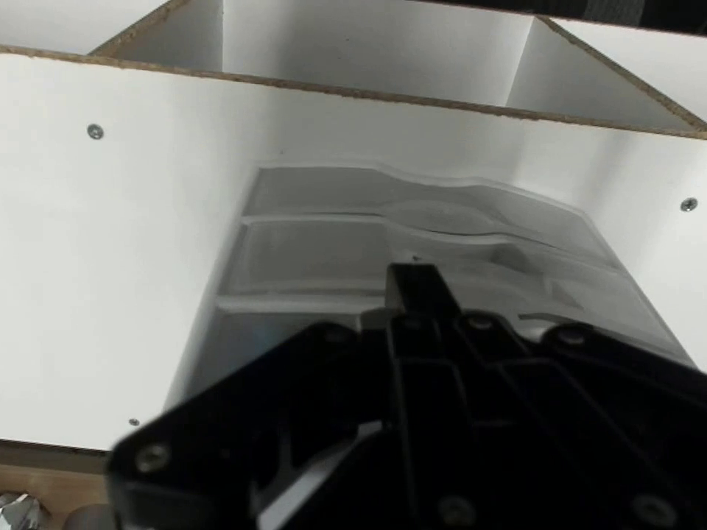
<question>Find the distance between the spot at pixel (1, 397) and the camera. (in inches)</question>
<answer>14.5 in</answer>
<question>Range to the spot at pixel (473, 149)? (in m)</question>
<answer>0.270 m</answer>
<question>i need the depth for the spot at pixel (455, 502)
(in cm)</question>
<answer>6.9 cm</answer>
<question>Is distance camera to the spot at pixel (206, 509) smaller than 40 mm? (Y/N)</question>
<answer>N</answer>
